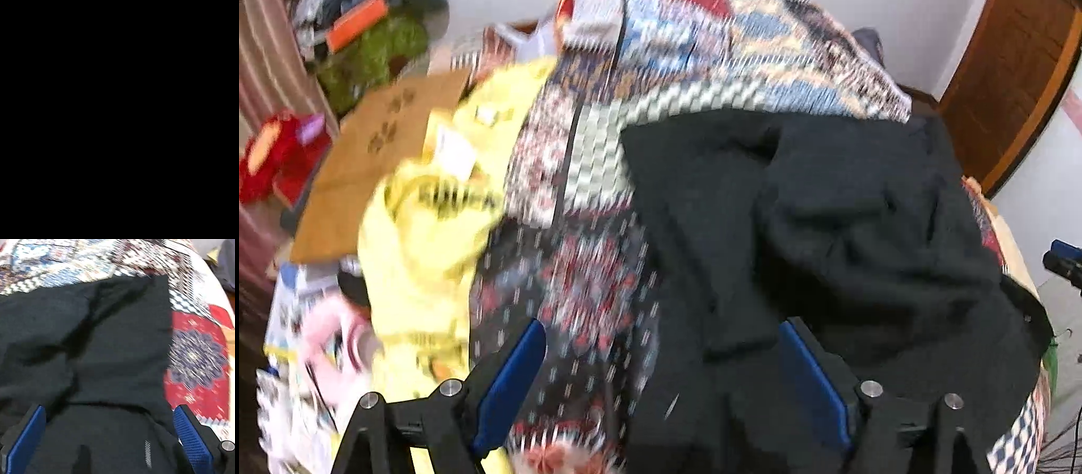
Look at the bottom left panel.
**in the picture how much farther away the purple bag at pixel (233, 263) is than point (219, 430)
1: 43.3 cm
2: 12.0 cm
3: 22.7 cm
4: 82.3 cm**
4

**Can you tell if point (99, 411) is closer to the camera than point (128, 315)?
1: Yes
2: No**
1

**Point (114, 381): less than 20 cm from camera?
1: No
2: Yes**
1

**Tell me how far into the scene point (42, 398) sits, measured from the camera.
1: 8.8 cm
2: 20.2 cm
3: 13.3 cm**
2

